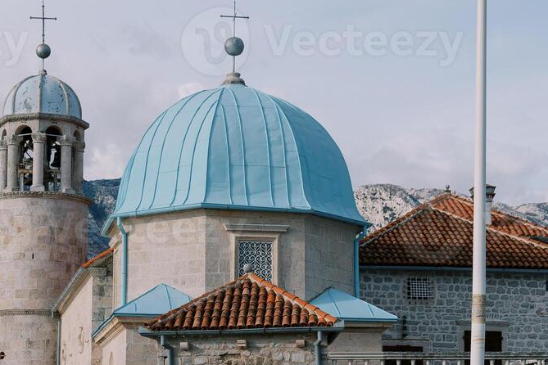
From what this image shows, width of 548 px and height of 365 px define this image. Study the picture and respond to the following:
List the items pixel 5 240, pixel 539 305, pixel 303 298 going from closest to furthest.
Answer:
1. pixel 303 298
2. pixel 539 305
3. pixel 5 240

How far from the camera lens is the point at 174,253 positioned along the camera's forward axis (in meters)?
26.4

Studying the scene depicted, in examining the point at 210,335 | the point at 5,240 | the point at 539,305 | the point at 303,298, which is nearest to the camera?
the point at 210,335

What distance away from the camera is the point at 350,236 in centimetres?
2844

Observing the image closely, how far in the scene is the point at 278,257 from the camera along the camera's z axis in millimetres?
26332

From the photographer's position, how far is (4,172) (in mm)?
36768

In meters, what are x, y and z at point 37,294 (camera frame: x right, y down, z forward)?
(-7.70, 3.63, 36.26)

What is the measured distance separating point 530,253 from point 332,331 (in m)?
12.0

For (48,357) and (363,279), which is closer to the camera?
(363,279)

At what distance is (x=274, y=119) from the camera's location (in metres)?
28.0

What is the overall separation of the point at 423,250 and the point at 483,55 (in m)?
11.7

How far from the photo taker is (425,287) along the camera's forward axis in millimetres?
30635

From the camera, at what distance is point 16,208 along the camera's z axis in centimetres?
3626

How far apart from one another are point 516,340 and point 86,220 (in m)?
15.2

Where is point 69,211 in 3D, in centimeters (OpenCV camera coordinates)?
(-669, 95, 3660)

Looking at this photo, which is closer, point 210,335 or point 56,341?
point 210,335

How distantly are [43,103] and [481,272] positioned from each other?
21.0m

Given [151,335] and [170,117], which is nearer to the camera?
[151,335]

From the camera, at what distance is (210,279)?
25922mm

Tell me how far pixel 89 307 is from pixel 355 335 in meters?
9.04

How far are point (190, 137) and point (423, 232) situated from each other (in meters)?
8.06

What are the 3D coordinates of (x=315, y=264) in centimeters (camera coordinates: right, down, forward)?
(100, 197, 2677)

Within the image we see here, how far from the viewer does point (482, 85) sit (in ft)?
65.4
